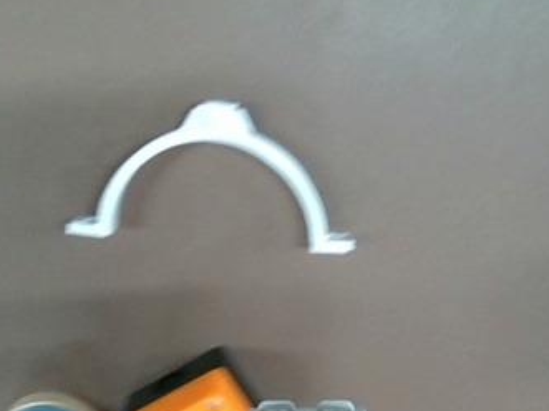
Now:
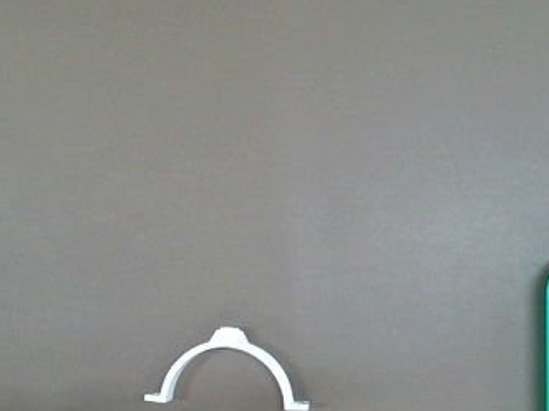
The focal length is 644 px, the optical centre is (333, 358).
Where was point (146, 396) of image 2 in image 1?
[72, 226]
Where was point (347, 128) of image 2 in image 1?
out of view
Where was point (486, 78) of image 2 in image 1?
out of view
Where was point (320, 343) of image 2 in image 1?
[372, 137]
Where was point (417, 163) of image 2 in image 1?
out of view
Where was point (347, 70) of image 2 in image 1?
out of view
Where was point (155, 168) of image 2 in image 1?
out of view
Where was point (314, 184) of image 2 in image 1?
out of view
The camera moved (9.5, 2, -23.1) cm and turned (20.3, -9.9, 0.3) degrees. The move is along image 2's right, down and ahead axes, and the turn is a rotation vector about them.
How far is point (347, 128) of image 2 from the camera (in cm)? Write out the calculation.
In image 1: out of view, so can't triangulate
Estimated depth: about 57.7 cm
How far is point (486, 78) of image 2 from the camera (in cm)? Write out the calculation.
In image 1: out of view, so can't triangulate
Estimated depth: about 56.5 cm
